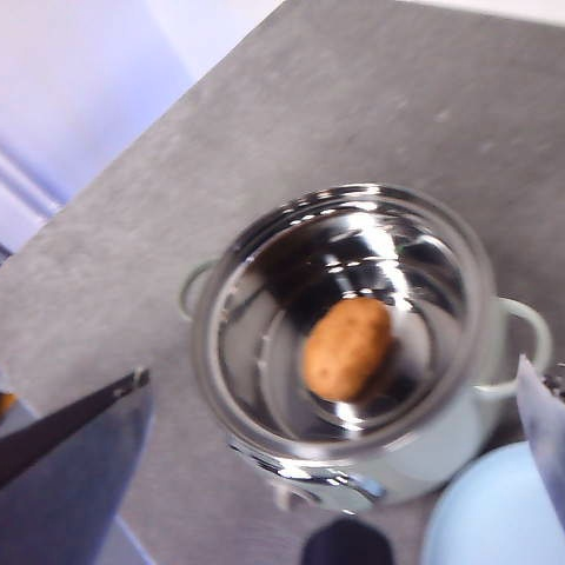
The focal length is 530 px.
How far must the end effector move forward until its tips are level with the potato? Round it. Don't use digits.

Twenty-six centimetres.

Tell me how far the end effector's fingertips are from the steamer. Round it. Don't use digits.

Thirty-one centimetres.

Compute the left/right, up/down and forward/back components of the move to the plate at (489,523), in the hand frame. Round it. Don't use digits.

Twelve centimetres to the right; twenty-five centimetres down; twenty centimetres forward.

